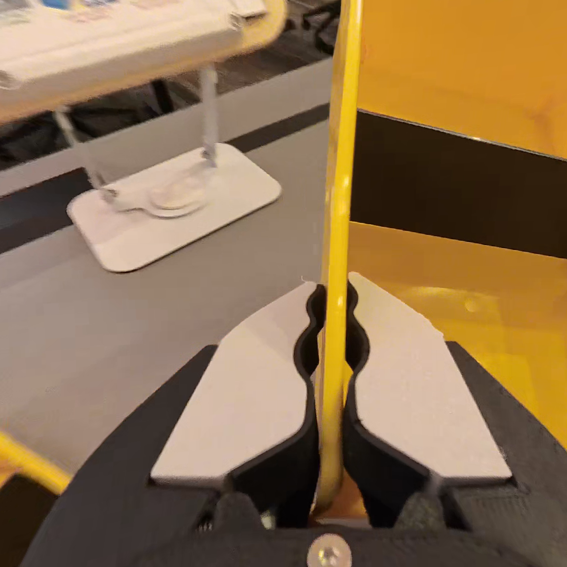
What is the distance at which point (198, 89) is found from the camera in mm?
2395

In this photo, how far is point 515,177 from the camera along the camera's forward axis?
167 millimetres

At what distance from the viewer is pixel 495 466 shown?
57mm

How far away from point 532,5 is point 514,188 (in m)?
0.147

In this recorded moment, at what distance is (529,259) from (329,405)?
0.625 ft

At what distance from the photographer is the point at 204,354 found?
9.4cm

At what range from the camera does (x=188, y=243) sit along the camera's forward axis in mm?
431

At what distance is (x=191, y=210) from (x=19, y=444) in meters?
0.281

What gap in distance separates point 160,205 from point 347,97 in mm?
378

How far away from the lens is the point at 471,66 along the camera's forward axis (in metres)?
0.255

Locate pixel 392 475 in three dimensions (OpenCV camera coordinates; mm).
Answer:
(20, 36, 62)

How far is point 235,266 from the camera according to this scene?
400 millimetres

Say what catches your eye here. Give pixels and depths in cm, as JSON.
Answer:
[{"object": "grey counter", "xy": [44, 321], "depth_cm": 37.9}, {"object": "yellow bin", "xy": [505, 45], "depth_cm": 24.4}, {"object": "black divider", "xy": [505, 188], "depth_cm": 17.3}]

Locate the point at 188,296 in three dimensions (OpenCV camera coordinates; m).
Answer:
(-0.093, 0.016, 0.379)

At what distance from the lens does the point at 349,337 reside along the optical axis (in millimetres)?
102
